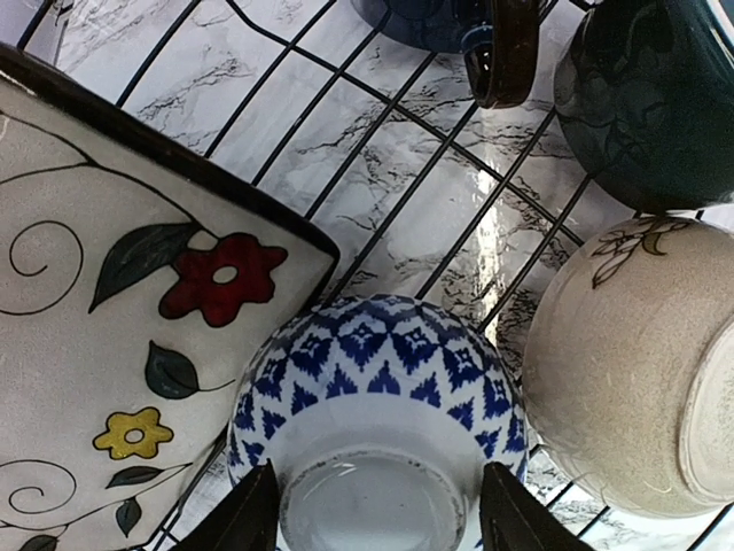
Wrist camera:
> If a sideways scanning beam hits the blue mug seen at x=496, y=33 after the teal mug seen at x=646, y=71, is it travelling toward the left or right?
Left
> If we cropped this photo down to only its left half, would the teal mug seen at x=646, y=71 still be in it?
No
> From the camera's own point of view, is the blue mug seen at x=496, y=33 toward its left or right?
Right
